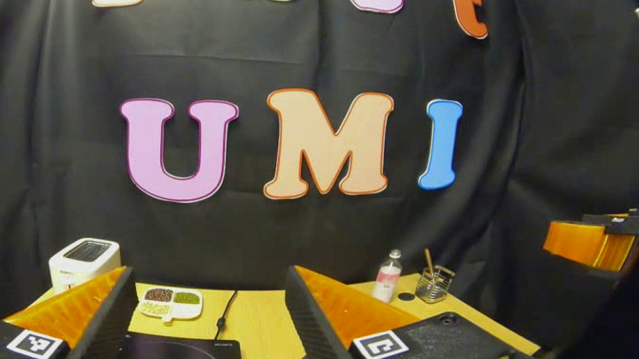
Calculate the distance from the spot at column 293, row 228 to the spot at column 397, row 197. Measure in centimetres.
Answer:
About 31.0 cm.
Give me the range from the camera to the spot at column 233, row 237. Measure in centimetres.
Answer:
About 72.4 cm.
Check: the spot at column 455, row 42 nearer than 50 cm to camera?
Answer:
No.
